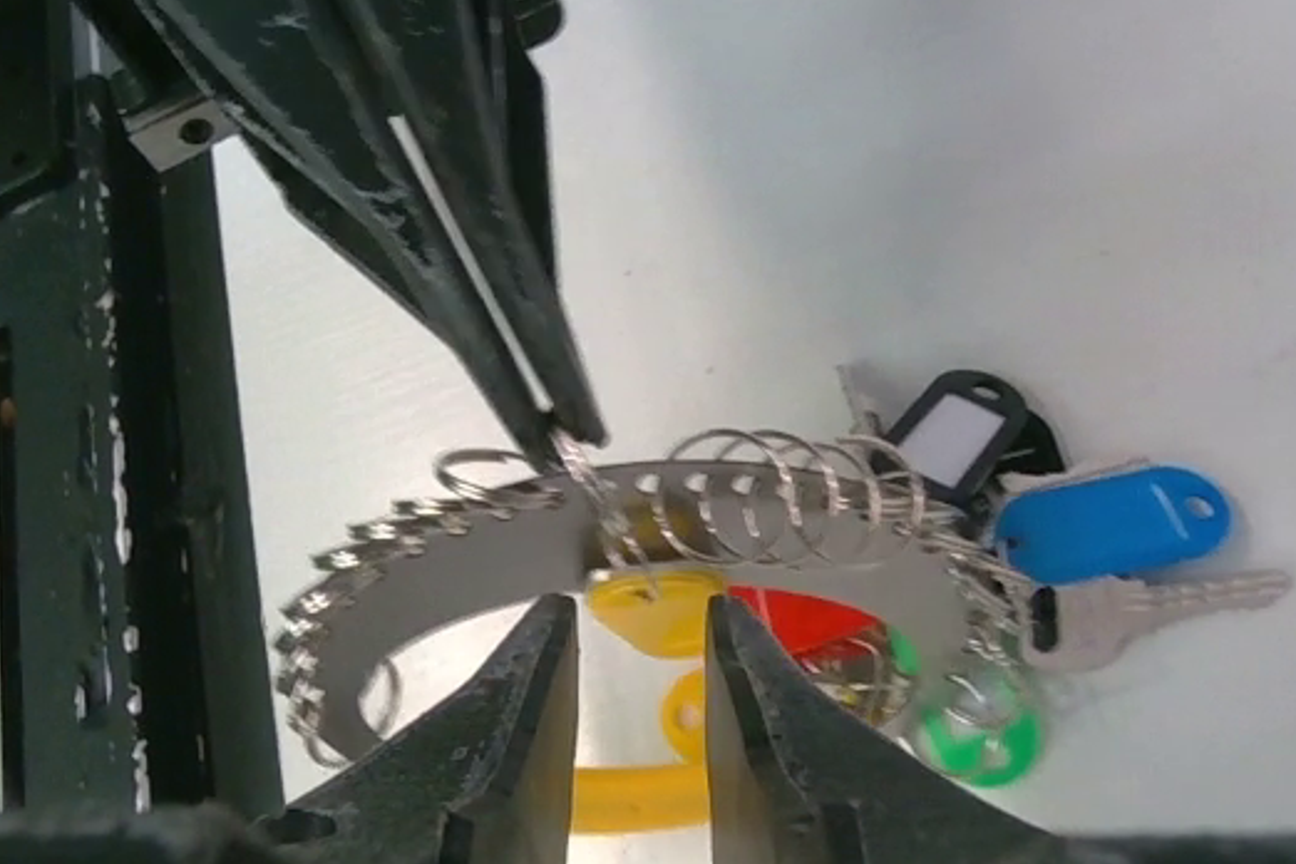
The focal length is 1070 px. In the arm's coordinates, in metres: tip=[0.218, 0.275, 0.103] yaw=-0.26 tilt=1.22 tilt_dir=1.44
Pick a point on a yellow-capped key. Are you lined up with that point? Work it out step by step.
Yellow-capped key: at (654, 619)
Going straight down, the gripper lands at: (791, 699)
Gap right in the picture ≈ -0.012 m
Gap up in the picture ≈ 0.008 m
Picture right, in the arm's axes = (cos(yaw), sin(yaw)) = (cos(-0.26), sin(-0.26)) = (0.966, -0.257)
Picture up, in the arm's axes = (-sin(yaw), cos(yaw)) = (0.257, 0.966)
Move = gap right * picture right + gap up * picture up = -0.012 * (0.966, -0.257) + 0.008 * (0.257, 0.966) = (-0.010, 0.011) m
Target = tip + move = (0.218, 0.275) + (-0.010, 0.011) = (0.208, 0.286) m
Distance to move = sqrt((-0.010)^2 + 0.011^2) = 0.015 m
Lined up (within 0.02 m)? 0.015 < 0.02, so yes
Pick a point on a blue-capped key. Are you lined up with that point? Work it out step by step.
Blue-capped key: at (1143, 520)
Going straight down, the gripper lands at: (791, 699)
Gap right in the picture ≈ 0.075 m
Gap up in the picture ≈ 0.030 m
Picture right, in the arm's axes = (cos(yaw), sin(yaw)) = (cos(-0.26), sin(-0.26)) = (0.966, -0.257)
Picture up, in the arm's axes = (-sin(yaw), cos(yaw)) = (0.257, 0.966)
Move = gap right * picture right + gap up * picture up = 0.075 * (0.966, -0.257) + 0.030 * (0.257, 0.966) = (0.080, 0.010) m
Target = tip + move = (0.218, 0.275) + (0.080, 0.010) = (0.298, 0.285) m
Distance to move = sqrt(0.080^2 + 0.010^2) = 0.081 m
Lined up (within 0.02 m)? 0.081 >= 0.02, so no
